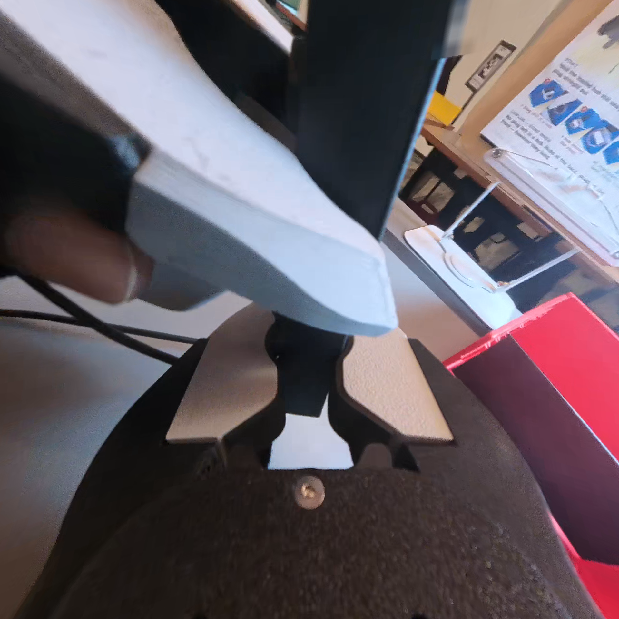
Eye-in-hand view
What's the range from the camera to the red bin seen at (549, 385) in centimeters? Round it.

23

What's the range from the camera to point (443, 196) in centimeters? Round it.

271

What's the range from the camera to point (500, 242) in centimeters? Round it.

259

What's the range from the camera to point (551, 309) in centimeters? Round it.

36

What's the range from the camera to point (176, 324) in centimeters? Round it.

20

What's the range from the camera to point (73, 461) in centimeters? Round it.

13

